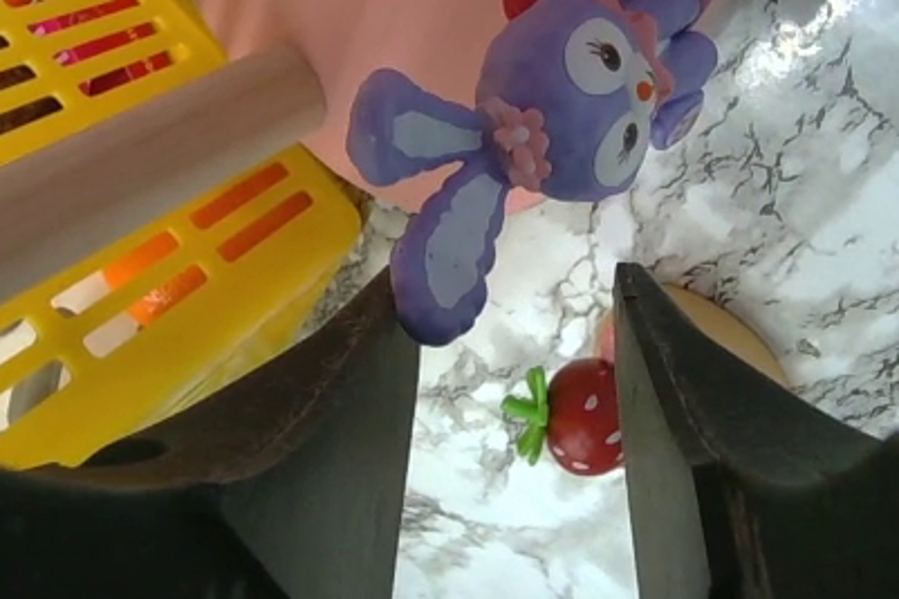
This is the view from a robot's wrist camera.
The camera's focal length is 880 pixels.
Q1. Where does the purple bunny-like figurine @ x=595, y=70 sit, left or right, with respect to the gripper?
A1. right

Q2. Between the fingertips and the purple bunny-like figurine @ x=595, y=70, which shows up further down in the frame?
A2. the fingertips

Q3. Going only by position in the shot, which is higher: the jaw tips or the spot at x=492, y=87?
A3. the spot at x=492, y=87

